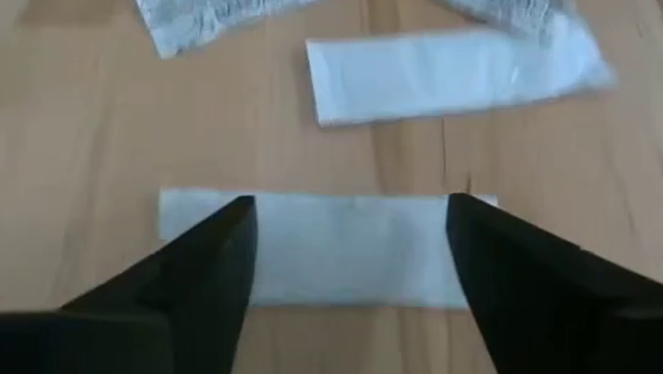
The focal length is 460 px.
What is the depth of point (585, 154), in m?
0.129
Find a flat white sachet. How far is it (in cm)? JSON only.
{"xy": [329, 248], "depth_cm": 11.7}
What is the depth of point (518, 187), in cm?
12.4
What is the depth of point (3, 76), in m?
0.139
